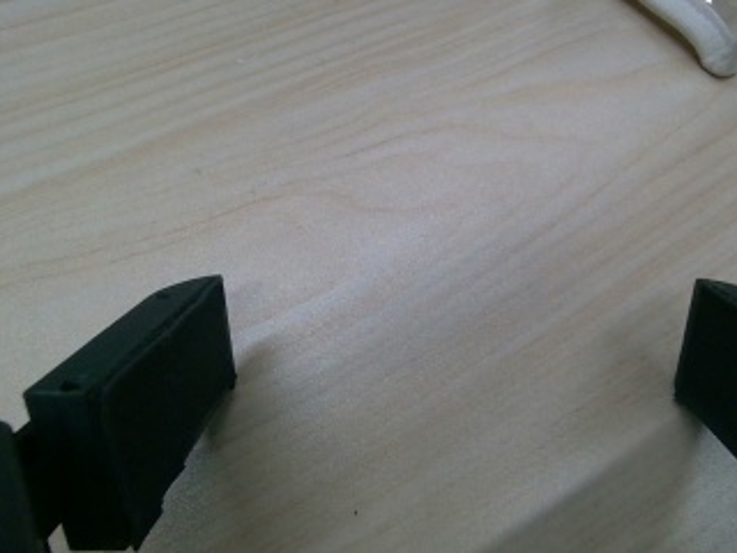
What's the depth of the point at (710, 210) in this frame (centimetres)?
It's roughly 10.9cm from the lens.
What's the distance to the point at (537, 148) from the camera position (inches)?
I'd estimate 4.7in.
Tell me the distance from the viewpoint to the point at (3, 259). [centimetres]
That's 11.6cm.
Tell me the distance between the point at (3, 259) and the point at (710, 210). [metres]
Somewhere around 0.160m.
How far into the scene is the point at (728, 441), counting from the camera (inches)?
Around 2.8in.
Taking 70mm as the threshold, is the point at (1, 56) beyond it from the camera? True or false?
true
